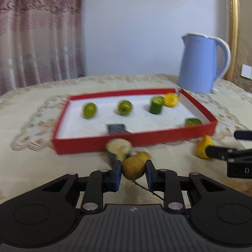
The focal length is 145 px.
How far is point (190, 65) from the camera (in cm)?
47.5
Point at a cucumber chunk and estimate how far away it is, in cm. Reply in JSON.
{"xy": [157, 105], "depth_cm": 32.3}
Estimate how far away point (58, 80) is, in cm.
108.6
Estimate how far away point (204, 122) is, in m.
0.300
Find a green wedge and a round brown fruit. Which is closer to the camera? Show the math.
Green wedge: pixel (192, 121), depth ≈ 26.3 cm
Round brown fruit: pixel (133, 168), depth ≈ 12.4 cm
Compare the depths: 12.4 < 26.3
Closer: round brown fruit
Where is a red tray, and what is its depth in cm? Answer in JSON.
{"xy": [153, 138], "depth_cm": 23.7}
